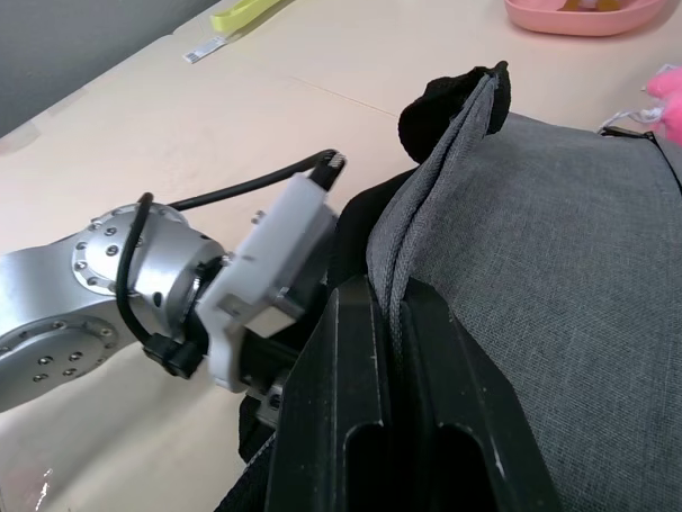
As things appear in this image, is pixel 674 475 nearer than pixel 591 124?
Yes

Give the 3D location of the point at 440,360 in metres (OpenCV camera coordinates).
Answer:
(0.015, 0.016, 0.067)

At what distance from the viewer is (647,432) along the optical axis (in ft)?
0.281

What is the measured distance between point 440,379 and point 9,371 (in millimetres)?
206

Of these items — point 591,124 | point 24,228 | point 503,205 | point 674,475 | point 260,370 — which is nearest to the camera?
point 674,475

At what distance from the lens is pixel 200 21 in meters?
0.647

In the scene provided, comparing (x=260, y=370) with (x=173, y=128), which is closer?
(x=260, y=370)

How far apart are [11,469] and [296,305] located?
0.698ft

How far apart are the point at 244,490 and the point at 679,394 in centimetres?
8.7

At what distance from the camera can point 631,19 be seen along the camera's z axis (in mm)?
358

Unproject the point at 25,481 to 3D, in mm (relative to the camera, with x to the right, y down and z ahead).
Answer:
(-169, 121, 236)

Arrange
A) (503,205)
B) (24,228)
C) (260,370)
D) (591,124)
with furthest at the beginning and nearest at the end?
(24,228)
(591,124)
(260,370)
(503,205)

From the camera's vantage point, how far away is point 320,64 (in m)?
0.463

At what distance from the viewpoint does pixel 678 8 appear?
0.367 meters

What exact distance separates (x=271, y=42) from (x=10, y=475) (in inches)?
19.38

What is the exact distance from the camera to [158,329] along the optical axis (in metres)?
0.202

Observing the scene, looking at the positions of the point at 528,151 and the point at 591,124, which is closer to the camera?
the point at 528,151

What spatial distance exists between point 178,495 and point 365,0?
0.559 m

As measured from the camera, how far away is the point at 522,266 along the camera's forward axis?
11.1cm

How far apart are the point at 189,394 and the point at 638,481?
8.56 inches

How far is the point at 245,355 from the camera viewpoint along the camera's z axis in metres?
0.181

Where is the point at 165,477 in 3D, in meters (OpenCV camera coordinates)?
(-0.087, 0.110, 0.218)

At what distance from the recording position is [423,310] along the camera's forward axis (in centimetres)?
7.7
